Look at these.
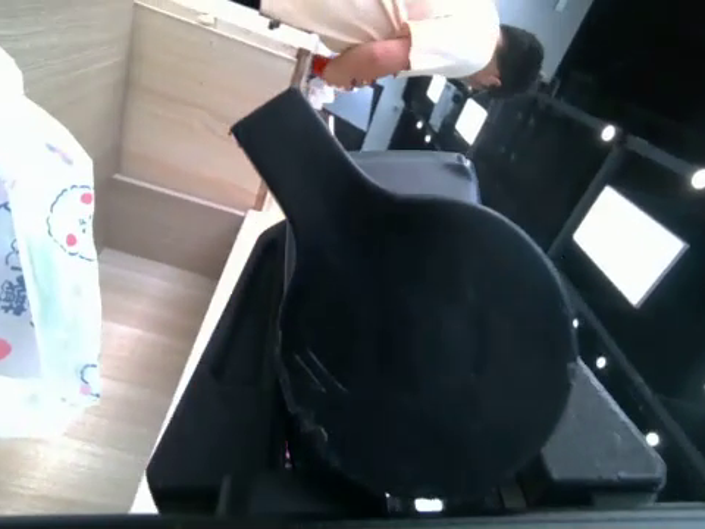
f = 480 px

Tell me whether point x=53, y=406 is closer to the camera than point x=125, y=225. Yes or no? Yes.
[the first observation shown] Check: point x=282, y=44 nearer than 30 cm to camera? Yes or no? No.
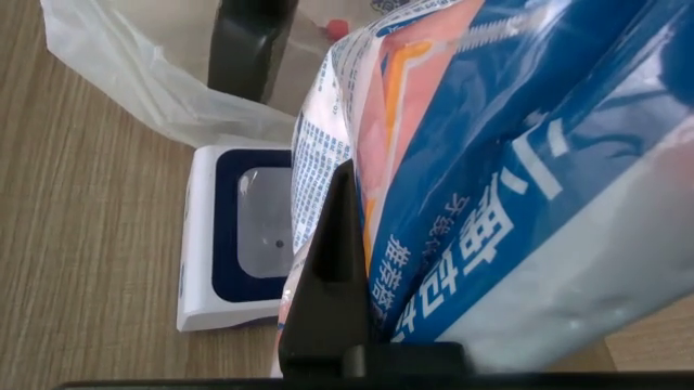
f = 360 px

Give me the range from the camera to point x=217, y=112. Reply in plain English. Point x=217, y=112 lies at roughly 21 cm from the camera.
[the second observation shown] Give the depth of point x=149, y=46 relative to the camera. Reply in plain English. The distance between the lens and point x=149, y=46 is 20 cm.
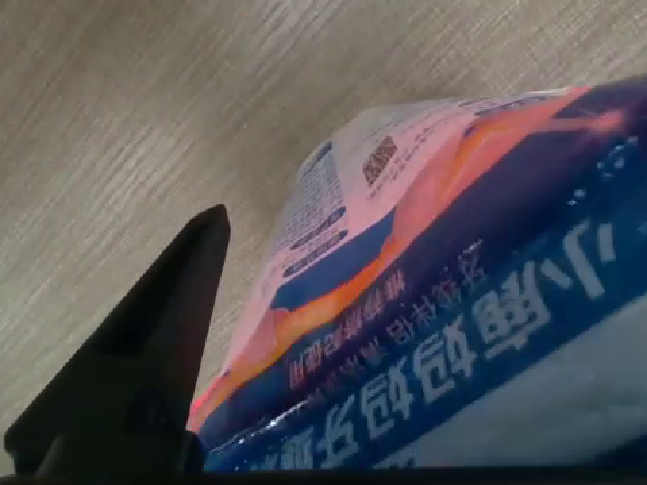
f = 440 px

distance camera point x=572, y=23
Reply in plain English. The photo places point x=572, y=23 at a depth of 18 cm.
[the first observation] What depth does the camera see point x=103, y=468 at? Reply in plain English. The estimated depth of point x=103, y=468 from the camera is 53 cm.
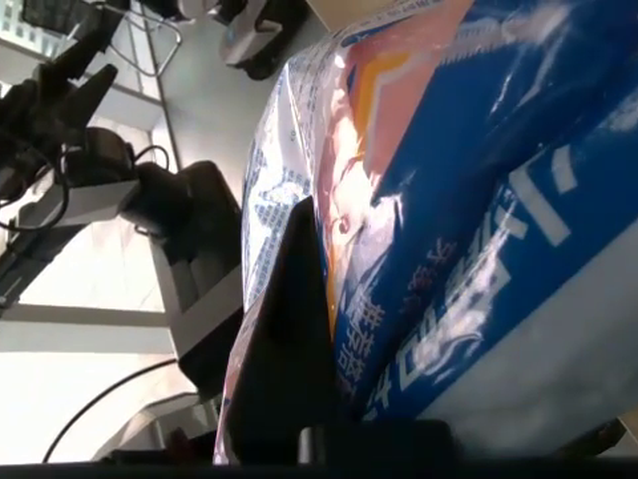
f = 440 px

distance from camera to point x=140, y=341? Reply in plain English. The depth at point x=140, y=341 is 180 cm.
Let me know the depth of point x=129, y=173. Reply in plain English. Point x=129, y=173 appears at a camera distance of 52 cm.
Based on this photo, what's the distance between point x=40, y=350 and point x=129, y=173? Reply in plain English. The Euclidean distance from point x=40, y=350 to point x=129, y=173 measures 145 cm.
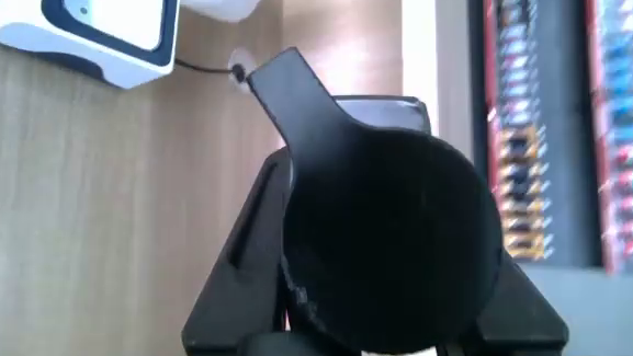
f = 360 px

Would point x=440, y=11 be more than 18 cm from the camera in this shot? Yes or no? Yes.
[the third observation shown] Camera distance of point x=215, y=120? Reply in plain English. The depth at point x=215, y=120 is 21 cm.
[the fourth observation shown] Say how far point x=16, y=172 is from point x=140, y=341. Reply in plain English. The Euclidean distance from point x=16, y=172 to point x=140, y=341 measures 149 cm.
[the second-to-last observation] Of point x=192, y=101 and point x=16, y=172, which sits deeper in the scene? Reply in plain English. Comparing point x=192, y=101 with point x=16, y=172, the object at greater depth is point x=192, y=101.
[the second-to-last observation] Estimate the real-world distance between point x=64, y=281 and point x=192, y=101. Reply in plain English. A straight line from point x=64, y=281 to point x=192, y=101 would be 131 cm long.
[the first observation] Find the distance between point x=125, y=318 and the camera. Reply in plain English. The estimated depth of point x=125, y=318 from the camera is 71 cm.
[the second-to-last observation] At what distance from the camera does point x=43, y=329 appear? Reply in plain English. The photo places point x=43, y=329 at a depth of 156 cm.
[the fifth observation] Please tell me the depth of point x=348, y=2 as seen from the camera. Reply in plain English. The camera is separated from point x=348, y=2 by 51 cm.
